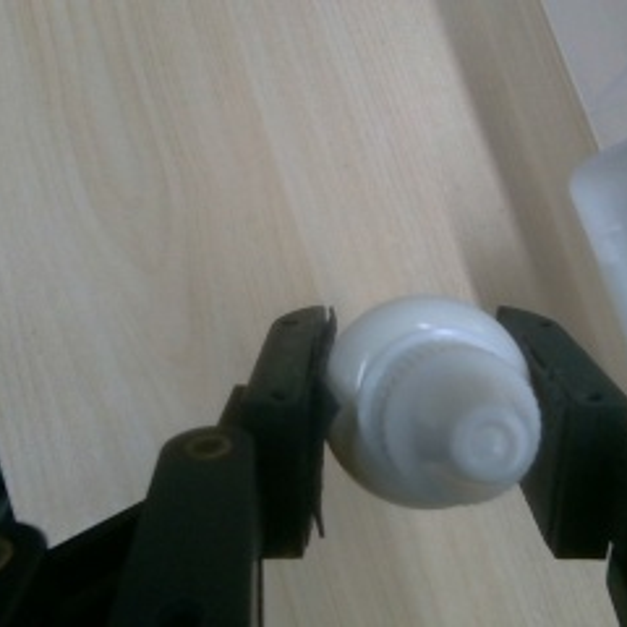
The breadth of the small bottle is about 2.7cm.
In this image, the depth of the small bottle is roughly 6.9cm.
